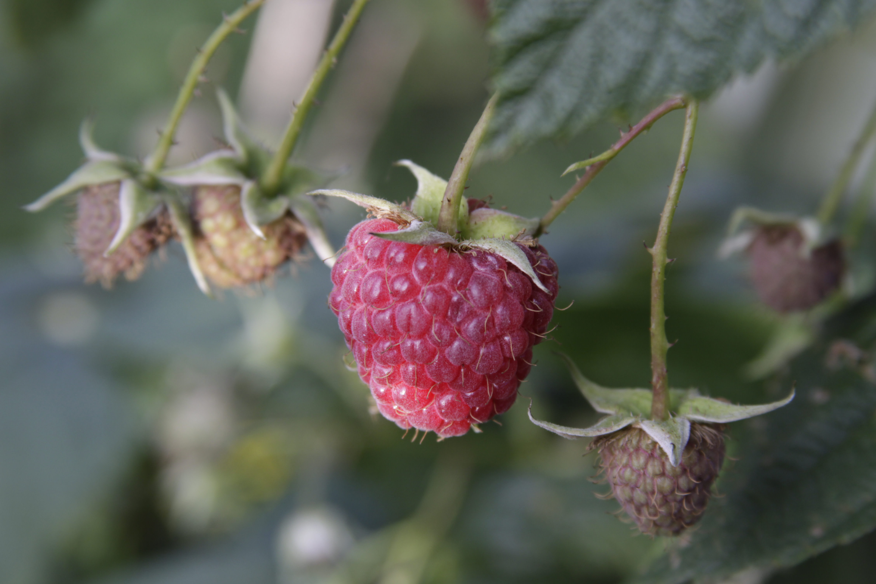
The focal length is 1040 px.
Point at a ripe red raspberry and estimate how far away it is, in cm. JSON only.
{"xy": [439, 326], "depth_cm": 9.1}
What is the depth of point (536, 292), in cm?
9.1
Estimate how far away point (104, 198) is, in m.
0.11
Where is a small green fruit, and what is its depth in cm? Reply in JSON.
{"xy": [239, 240], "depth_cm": 10.5}
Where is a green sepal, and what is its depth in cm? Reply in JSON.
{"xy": [639, 413], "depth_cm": 9.3}
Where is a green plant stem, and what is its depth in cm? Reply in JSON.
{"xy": [661, 273], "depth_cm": 8.8}
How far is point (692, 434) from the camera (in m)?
0.09
